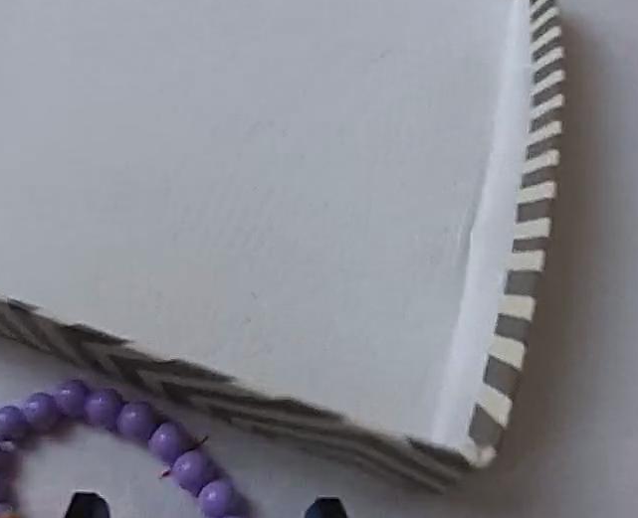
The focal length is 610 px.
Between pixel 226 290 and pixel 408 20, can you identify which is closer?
pixel 226 290

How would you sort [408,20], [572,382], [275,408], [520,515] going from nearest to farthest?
[275,408]
[520,515]
[572,382]
[408,20]

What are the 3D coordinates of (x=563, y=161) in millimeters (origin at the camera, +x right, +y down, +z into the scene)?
(86, -36, 201)

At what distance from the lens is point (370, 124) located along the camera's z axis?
19.7 cm

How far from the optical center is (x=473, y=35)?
0.23m

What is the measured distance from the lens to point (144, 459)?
0.14 metres

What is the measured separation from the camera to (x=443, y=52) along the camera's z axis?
0.22 metres

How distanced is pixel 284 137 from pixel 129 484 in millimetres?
114

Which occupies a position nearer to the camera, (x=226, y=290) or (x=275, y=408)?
(x=275, y=408)

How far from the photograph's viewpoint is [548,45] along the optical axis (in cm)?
18.5

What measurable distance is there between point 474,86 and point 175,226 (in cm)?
12.0

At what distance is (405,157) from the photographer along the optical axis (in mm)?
191

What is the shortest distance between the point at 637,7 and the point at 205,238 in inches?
9.99

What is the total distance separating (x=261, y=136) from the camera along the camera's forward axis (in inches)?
7.48

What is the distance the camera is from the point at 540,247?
0.13 metres

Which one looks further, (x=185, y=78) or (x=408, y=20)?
(x=408, y=20)

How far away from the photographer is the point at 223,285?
16.2cm

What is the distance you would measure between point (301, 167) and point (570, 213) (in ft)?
0.29

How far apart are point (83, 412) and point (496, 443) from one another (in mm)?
96

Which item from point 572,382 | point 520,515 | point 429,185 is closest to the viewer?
point 520,515

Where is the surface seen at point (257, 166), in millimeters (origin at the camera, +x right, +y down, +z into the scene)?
(-18, -28, 183)

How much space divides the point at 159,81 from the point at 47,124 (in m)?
0.04

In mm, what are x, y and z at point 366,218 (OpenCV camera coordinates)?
(14, -12, 177)
